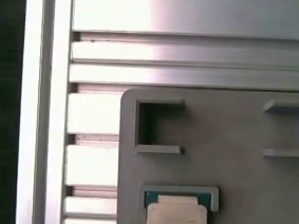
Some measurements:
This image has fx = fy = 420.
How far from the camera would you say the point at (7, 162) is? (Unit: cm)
121.4 cm

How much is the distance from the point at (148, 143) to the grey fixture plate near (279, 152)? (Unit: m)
0.097 m

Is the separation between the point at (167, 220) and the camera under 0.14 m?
No

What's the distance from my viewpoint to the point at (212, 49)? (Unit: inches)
12.8 in

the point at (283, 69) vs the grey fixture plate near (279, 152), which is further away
The point at (283, 69)

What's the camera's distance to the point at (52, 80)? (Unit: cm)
33.6 cm

